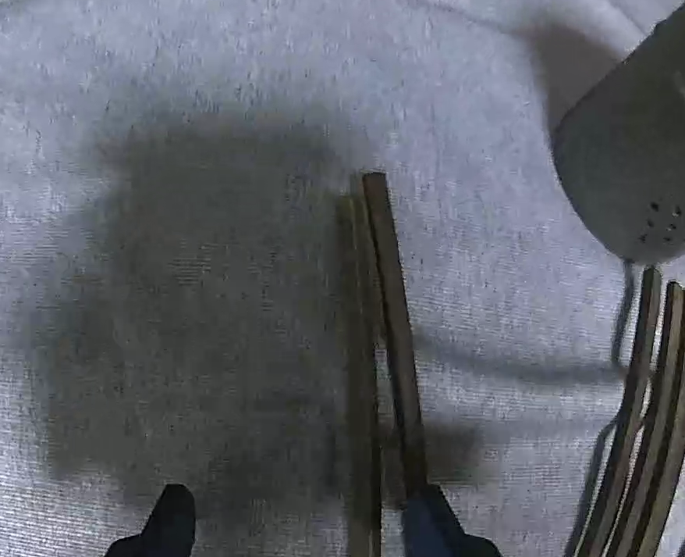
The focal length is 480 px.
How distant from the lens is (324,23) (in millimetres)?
171

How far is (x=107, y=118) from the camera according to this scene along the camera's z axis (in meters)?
0.142

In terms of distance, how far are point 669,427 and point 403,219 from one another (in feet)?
0.417

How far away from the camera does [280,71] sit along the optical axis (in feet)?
0.524

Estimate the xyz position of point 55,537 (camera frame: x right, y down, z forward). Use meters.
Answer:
(-0.082, 0.071, 0.103)

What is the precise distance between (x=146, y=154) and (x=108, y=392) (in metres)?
0.075

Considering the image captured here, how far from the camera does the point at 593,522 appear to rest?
0.444ft

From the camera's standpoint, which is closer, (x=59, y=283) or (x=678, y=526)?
(x=59, y=283)

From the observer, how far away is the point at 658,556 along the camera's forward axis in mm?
141

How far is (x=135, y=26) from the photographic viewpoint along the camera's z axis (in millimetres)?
156

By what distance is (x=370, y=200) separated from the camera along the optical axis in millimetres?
145

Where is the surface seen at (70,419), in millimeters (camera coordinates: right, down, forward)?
(-76, 37, 114)

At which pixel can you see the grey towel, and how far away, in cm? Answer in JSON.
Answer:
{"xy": [25, 110], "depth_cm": 13.8}

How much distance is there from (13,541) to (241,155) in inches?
5.46

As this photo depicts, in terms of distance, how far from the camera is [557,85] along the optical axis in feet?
0.618

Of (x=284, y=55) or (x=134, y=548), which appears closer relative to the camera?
(x=134, y=548)

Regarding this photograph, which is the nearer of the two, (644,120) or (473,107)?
(644,120)

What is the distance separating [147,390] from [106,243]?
0.046 meters
